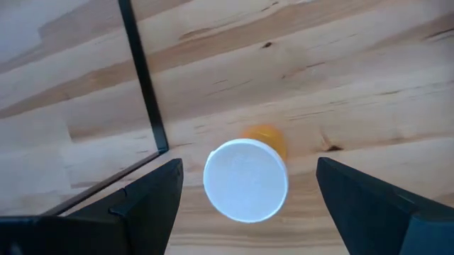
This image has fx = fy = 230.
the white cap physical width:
4 centimeters.
